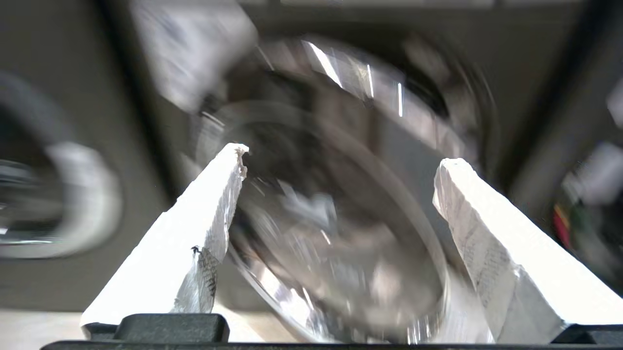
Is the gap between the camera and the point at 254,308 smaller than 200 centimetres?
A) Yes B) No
A)

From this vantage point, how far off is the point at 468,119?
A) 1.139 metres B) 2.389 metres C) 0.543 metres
C)

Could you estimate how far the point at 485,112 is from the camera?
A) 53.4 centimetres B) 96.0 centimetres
A)

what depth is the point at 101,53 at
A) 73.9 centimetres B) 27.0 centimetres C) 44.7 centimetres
C)

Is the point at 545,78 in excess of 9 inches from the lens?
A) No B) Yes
B)

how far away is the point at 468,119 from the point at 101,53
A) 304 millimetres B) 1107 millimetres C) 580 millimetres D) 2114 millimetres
C)

